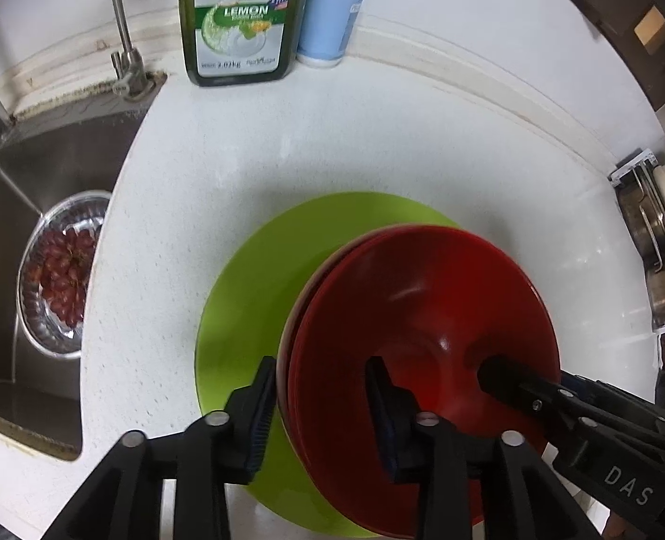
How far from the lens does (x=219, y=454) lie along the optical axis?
62 millimetres

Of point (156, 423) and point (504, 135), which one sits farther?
point (504, 135)

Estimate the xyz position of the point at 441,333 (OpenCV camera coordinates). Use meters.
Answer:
(0.057, 0.032, 0.143)

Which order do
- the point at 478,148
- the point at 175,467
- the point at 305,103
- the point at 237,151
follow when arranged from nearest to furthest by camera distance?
the point at 175,467, the point at 237,151, the point at 305,103, the point at 478,148

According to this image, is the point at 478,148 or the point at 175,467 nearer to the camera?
the point at 175,467

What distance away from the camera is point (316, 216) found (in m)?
0.174

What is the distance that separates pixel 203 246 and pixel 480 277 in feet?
0.541

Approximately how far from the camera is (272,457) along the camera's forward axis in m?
0.123

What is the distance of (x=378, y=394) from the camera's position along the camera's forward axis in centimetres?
9.1

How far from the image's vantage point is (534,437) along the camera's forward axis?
9.1 cm

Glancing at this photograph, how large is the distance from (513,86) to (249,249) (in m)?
0.464

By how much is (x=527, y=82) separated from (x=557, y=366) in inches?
18.14

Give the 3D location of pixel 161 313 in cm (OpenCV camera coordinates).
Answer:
(-10.6, 2.6, 15.8)

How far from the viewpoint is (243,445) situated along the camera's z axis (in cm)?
6.8

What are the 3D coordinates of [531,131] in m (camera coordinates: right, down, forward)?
(0.335, -0.239, 0.366)

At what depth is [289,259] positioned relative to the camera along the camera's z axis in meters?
0.161

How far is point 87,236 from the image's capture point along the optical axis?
0.285m

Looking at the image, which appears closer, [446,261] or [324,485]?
[324,485]

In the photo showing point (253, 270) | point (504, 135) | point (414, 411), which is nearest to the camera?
point (414, 411)

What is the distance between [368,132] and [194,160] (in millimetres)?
157

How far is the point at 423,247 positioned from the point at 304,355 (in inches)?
2.69

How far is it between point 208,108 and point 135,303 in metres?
0.186

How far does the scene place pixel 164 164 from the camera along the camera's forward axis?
0.194m
